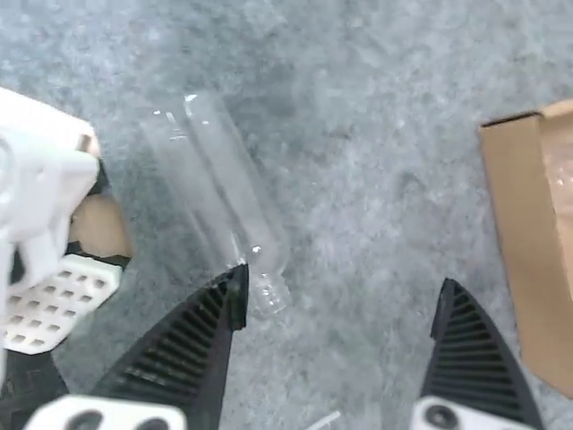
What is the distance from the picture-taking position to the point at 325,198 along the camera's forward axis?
231 mm

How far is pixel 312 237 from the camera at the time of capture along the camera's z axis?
231 mm

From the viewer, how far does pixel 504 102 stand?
0.782 ft

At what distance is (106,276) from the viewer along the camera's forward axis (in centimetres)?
20.5

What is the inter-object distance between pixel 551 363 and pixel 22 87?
0.33m

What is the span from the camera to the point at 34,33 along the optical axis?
8.26 inches

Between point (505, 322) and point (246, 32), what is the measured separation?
0.23m

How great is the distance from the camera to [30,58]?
0.21 metres

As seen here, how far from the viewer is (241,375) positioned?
23.1 centimetres

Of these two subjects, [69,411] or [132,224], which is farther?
[132,224]

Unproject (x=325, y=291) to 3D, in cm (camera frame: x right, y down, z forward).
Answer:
(1.8, 4.4, 23.4)

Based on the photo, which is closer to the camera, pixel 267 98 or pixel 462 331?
pixel 462 331

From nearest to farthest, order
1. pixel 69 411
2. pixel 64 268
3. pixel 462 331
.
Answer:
pixel 69 411, pixel 462 331, pixel 64 268

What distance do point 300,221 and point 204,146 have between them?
0.07 m

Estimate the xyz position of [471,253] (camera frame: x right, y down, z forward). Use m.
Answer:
(0.105, 0.022, 0.242)

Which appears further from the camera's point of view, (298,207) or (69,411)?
(298,207)

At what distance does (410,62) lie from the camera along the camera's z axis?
0.759ft

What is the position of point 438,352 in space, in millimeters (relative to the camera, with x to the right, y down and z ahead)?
(34, 32, 96)

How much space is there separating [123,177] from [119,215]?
2.0cm

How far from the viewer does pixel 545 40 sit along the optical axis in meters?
0.24

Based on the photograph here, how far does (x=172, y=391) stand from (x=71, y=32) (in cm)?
20.5

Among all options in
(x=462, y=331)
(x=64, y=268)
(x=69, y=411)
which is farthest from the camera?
(x=64, y=268)

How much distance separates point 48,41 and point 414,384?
0.917 ft
